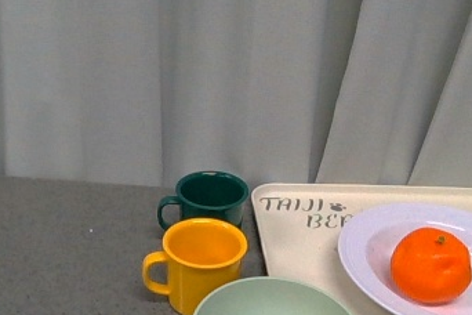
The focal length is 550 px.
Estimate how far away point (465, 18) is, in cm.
61.2
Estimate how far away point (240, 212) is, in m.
0.579
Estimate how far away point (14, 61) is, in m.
0.648
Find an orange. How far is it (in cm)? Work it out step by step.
Position in the image: (429, 260)
Edges: (403, 238), (459, 295)
Size in pixels = √((459 − 403)² + (295 − 238)²) = 80 px
Physical size ≈ 7.4 cm
Distance = focal length × physical size ÷ size in pixels = 550 × 7.4 ÷ 80 = 50.9 cm
